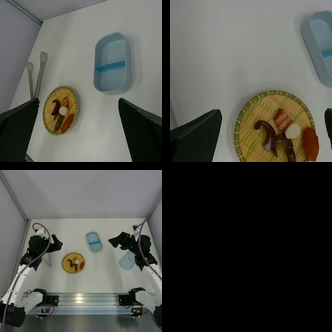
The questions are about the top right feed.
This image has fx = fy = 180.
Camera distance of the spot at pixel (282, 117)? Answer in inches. Roughly 14.3 inches.
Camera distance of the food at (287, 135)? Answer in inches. Roughly 13.7 inches.
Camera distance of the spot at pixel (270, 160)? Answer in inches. Roughly 13.4 inches.
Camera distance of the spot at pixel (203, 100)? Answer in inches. Roughly 13.7 inches.
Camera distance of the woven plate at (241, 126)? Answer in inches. Roughly 13.3 inches.
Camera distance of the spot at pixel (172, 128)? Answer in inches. Roughly 12.7 inches.
